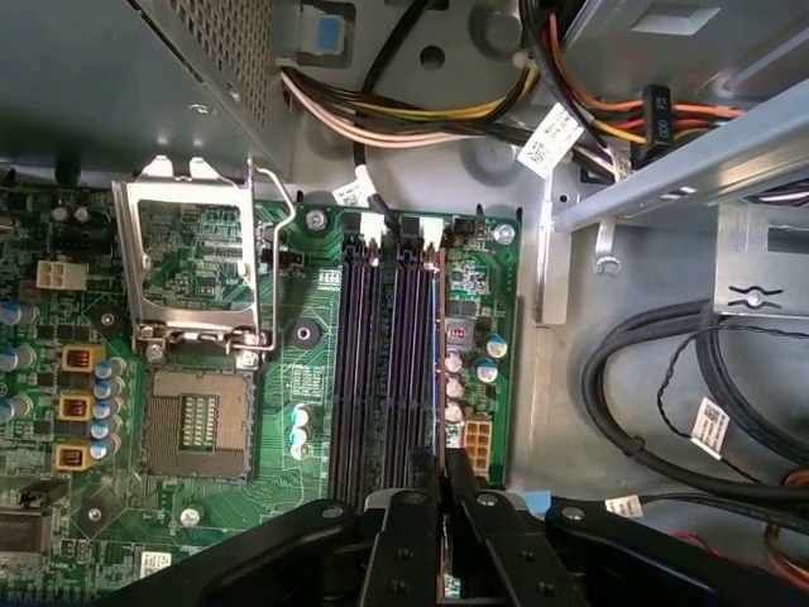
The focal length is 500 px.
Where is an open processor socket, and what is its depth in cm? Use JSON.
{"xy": [196, 431], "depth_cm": 19.0}
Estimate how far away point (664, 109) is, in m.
0.170
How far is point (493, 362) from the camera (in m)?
0.191
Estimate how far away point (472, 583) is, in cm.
10.4
